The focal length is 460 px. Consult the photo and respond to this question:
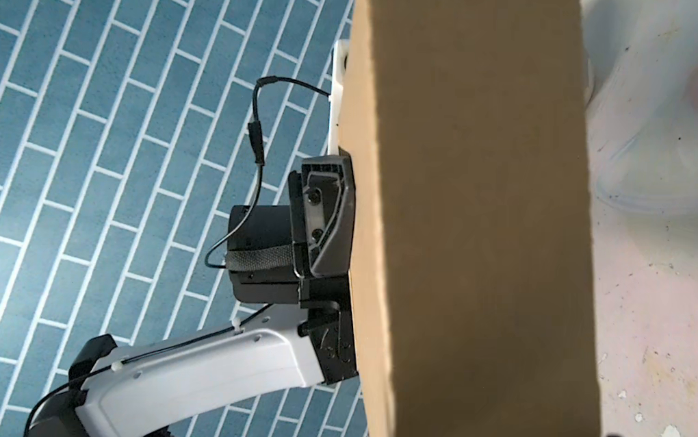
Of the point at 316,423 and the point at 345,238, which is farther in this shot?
the point at 316,423

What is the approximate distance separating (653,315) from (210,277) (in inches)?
25.06

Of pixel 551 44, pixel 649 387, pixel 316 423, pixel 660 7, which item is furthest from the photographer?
pixel 316 423

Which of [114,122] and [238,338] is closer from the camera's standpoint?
[238,338]

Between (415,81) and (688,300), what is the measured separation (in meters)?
0.376

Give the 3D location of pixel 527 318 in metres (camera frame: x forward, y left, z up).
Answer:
(0.076, -0.031, -0.016)

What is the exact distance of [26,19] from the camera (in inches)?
27.62

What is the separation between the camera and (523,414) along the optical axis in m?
0.078

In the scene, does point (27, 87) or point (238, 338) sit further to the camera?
point (27, 87)

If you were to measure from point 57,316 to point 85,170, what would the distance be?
7.83 inches

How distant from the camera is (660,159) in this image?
39.5 centimetres

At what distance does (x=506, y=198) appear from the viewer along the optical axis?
2.93 inches

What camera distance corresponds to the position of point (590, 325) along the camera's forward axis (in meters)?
0.077

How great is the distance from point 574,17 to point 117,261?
78.9 cm

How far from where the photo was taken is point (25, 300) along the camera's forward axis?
29.82 inches

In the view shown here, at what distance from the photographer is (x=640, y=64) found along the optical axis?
458 millimetres

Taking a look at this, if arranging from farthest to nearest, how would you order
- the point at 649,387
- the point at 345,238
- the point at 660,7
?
1. the point at 660,7
2. the point at 649,387
3. the point at 345,238

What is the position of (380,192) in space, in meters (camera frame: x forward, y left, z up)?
(0.073, -0.006, 0.004)

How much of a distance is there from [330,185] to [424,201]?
0.214m

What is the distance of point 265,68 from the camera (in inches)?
29.64

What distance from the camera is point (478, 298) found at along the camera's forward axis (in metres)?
0.075

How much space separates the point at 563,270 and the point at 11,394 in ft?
2.910

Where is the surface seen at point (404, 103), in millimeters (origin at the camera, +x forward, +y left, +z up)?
(72, -9, 17)
